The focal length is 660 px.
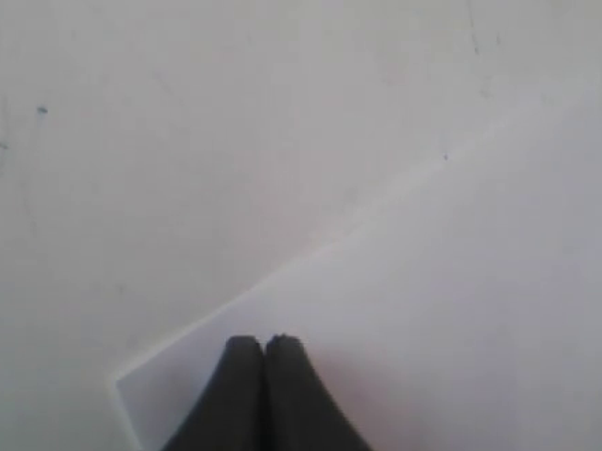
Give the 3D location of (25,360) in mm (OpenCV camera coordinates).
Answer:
(-39, 19, 92)

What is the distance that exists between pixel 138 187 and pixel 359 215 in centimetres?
5.1

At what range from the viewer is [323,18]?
132mm

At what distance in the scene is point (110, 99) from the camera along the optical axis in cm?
10.1

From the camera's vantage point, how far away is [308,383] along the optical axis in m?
0.10

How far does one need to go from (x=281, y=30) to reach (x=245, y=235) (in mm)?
40

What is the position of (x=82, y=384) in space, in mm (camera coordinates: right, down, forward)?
(-32, 24, 96)

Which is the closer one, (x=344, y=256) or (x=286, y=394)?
(x=286, y=394)

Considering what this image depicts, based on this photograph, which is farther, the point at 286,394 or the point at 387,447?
the point at 387,447

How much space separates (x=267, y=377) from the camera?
0.10m

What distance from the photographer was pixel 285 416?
0.09 metres

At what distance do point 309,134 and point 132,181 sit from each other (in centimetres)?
4.1

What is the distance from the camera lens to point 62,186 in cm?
9.6

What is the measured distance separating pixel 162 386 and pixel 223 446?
0.03m

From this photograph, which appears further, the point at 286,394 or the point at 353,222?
the point at 353,222

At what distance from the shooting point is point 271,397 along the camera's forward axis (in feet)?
0.31

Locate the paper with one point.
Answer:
[475,294]

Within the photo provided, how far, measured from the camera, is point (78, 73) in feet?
0.32
